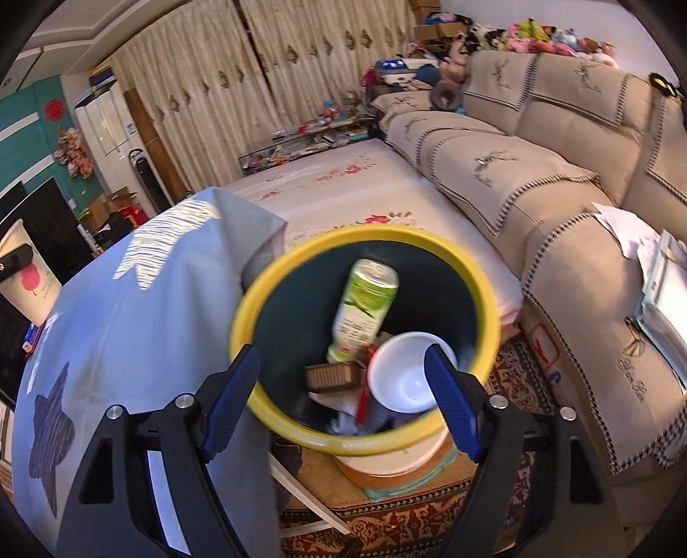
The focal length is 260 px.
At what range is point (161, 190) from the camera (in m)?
1.94

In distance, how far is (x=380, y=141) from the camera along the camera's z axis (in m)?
2.01

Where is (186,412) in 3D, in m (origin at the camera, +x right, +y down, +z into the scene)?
(-0.047, 0.040, 0.064)

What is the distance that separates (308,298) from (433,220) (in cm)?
90.3

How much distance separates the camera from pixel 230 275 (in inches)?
10.60

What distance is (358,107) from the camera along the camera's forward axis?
213.3cm

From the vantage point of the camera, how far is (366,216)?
1.20m

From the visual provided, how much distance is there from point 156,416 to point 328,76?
2823 millimetres

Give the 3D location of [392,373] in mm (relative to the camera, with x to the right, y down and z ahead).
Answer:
(57, 103, 279)

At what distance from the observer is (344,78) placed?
6.584ft

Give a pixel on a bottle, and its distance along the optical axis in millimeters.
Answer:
(365,309), 285 millimeters

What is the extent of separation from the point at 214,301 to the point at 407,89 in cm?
207.0

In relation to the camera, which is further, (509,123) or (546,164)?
(509,123)

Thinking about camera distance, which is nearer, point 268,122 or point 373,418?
point 373,418

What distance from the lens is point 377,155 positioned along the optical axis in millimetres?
1760

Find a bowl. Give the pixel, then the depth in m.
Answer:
(404,378), 0.271 m

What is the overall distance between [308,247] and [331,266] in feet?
0.12

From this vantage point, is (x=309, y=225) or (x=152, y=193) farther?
(x=152, y=193)

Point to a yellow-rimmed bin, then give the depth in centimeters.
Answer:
(301, 258), 29.1 centimeters

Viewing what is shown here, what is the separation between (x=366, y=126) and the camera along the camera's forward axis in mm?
2075
